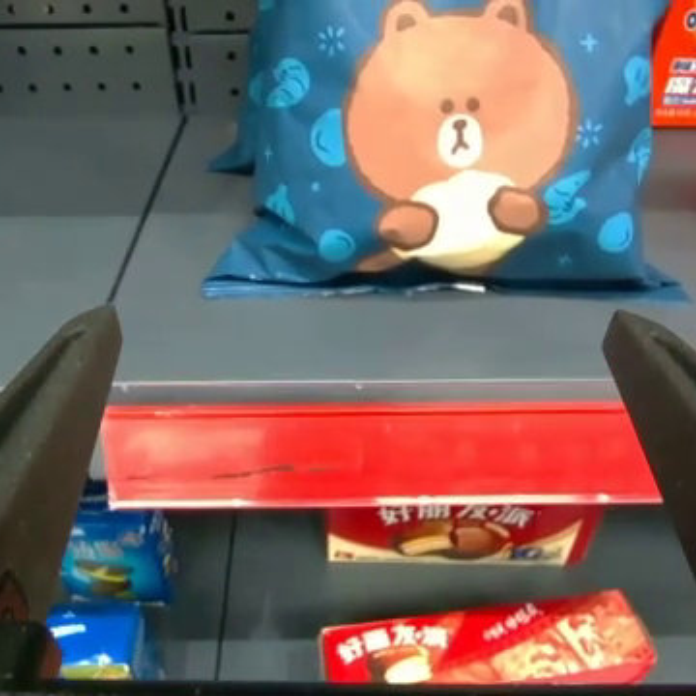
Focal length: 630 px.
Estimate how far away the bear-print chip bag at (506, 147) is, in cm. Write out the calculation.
True size: about 15.6 cm
Opposite edges: (259, 148), (649, 147)
Size in the image = sqrt((649 - 259)^2 + (148 - 147)^2) = 390 px
Depth = focal length * true size / size in the image = 630 * 15.6 / 390 = 25.2 cm
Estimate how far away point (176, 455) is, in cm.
24.5
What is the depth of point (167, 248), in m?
0.316
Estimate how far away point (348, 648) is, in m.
0.472
